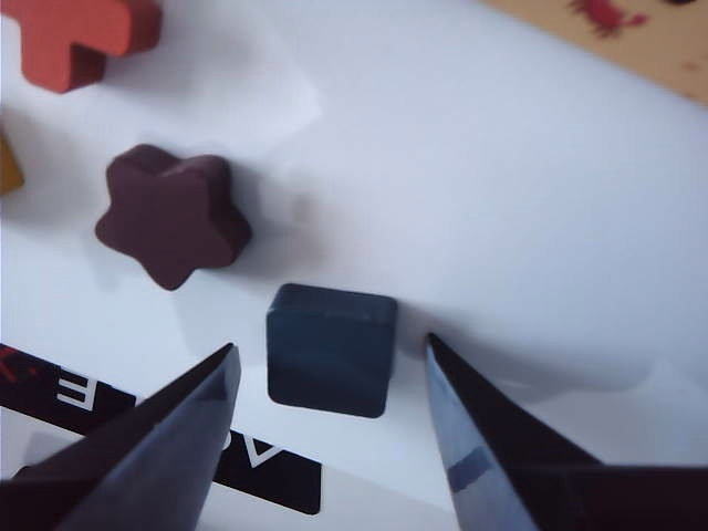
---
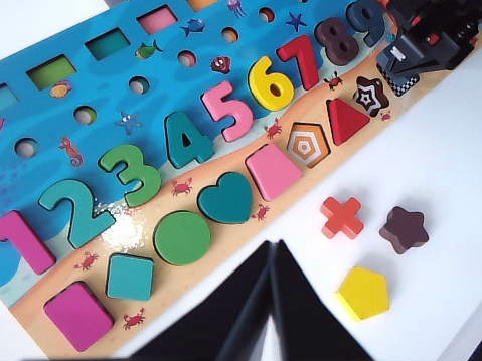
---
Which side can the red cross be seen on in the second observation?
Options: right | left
right
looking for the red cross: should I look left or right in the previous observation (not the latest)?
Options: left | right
left
